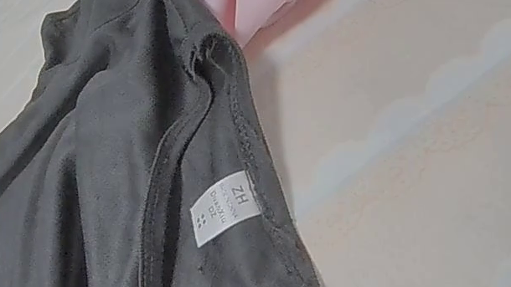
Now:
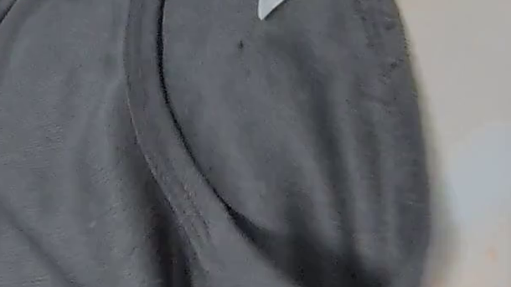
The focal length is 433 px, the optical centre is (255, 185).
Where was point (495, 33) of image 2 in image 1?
[372, 283]
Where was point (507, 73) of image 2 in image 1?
out of view
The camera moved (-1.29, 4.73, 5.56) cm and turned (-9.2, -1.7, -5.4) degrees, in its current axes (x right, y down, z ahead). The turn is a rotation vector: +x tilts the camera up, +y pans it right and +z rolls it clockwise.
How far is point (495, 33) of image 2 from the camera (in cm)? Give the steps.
Same point in image 1: (372, 283)
Lens distortion: too large to triangulate
Estimated depth ≈ 8.7 cm
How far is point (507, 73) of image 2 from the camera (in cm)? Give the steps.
Same point in image 1: out of view, so can't triangulate
Estimated depth ≈ 8.3 cm
